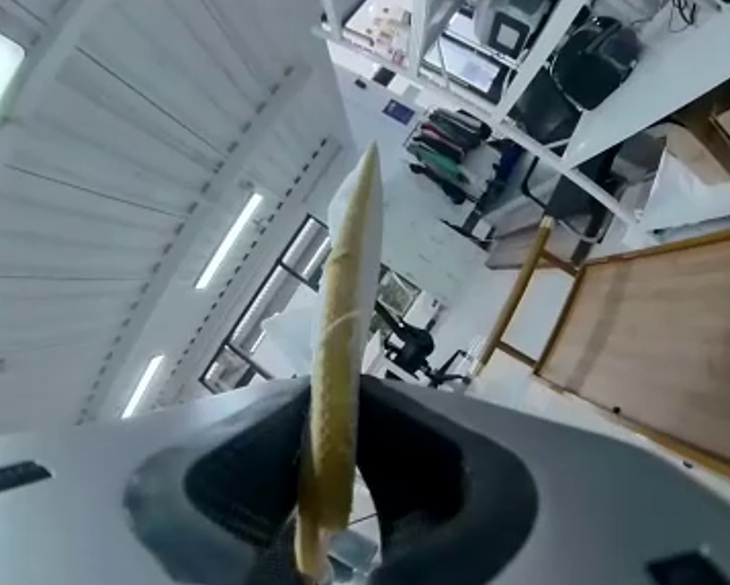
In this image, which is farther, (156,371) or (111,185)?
(156,371)

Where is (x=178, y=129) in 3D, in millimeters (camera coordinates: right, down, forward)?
(-1386, -1167, 1843)

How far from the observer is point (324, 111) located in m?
3.410

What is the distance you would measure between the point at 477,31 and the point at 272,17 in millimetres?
1824

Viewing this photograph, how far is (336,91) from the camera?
9.772 ft

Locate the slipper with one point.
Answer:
(344, 291)

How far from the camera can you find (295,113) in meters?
3.034

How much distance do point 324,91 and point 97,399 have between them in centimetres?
441.3

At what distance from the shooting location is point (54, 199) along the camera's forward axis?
4.218 feet

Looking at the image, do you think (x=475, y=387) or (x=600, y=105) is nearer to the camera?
(x=600, y=105)

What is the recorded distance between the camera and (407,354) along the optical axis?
8.361ft

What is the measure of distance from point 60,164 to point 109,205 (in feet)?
1.794

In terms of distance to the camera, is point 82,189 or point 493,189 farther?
point 493,189

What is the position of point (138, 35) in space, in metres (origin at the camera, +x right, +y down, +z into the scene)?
(-1.260, -1.372, 1.074)

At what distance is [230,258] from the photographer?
399.9cm

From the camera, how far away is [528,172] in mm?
1718

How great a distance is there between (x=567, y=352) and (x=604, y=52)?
1083 millimetres

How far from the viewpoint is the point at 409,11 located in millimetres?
966
